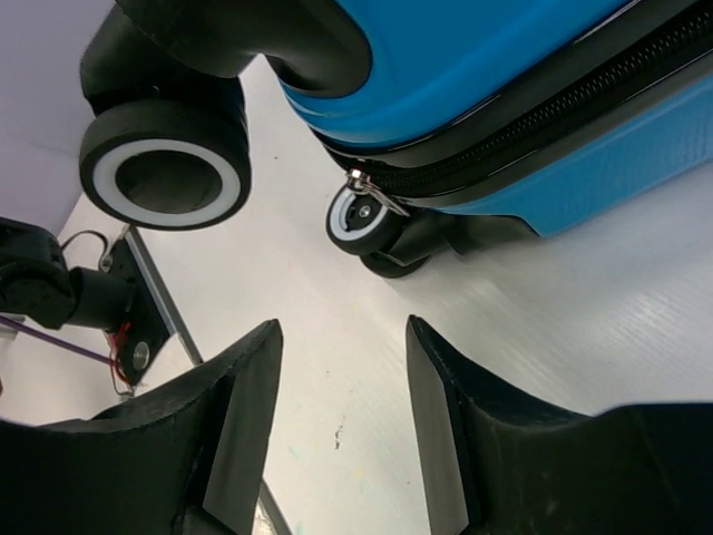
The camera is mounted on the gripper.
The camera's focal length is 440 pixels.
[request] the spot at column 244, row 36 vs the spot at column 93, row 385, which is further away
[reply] The spot at column 93, row 385
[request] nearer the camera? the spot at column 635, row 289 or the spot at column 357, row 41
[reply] The spot at column 357, row 41
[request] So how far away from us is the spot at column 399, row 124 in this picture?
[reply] 133 millimetres
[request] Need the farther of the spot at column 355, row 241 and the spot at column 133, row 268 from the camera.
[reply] The spot at column 133, row 268
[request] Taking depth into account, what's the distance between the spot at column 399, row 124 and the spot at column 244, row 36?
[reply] 49 millimetres
